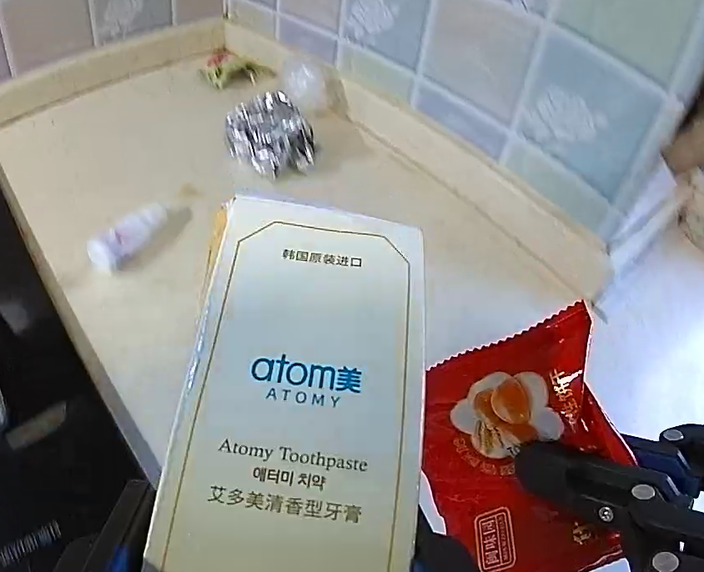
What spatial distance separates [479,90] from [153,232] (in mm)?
273

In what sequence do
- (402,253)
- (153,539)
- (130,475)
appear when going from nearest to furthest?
1. (153,539)
2. (402,253)
3. (130,475)

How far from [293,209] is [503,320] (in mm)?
254

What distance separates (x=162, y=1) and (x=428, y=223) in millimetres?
392

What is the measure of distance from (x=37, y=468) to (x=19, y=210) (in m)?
0.233

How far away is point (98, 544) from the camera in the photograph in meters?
0.076

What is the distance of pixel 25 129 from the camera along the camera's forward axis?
1.409ft

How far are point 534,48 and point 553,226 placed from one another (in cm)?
13.4

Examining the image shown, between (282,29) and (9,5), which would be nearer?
(9,5)

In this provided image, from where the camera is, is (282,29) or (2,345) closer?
(2,345)

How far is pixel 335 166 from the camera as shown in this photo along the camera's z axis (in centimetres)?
43.2

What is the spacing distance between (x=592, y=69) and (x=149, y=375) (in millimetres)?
347

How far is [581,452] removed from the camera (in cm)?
14.0

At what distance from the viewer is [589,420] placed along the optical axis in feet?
0.463

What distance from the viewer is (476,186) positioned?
0.415 m

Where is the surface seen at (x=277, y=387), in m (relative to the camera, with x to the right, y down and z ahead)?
(-0.015, 0.020, 0.100)

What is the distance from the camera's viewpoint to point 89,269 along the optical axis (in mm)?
318

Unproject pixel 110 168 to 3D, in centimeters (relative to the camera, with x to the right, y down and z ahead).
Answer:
(-19.9, -10.6, 39.4)

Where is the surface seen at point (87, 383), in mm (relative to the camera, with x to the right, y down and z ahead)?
(-147, 52, 255)

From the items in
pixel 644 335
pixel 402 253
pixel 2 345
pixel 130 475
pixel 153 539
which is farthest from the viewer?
pixel 644 335

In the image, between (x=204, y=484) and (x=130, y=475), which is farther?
(x=130, y=475)

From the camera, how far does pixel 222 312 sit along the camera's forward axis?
108mm

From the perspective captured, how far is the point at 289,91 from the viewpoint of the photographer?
44.2 cm
